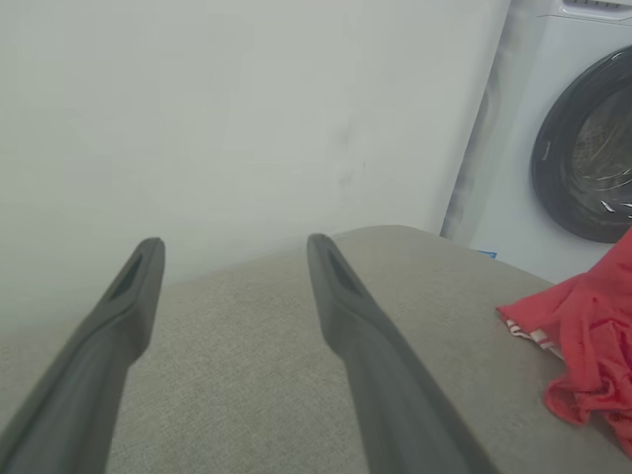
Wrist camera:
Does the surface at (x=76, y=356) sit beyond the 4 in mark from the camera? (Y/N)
N
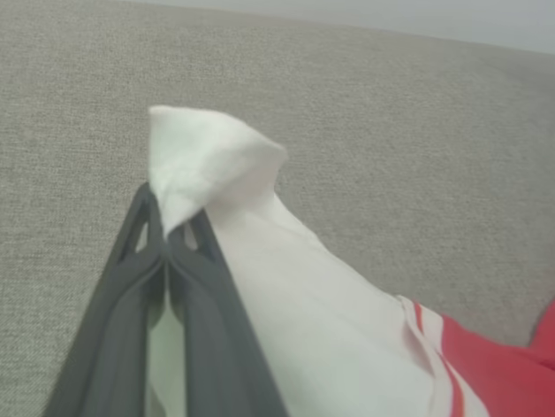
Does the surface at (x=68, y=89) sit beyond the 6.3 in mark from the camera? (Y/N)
Y
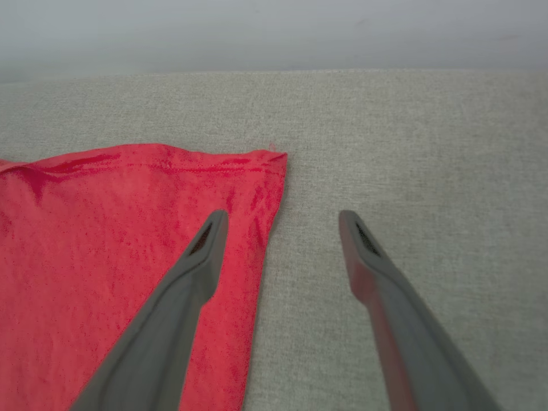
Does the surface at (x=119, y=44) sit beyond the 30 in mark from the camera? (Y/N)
N
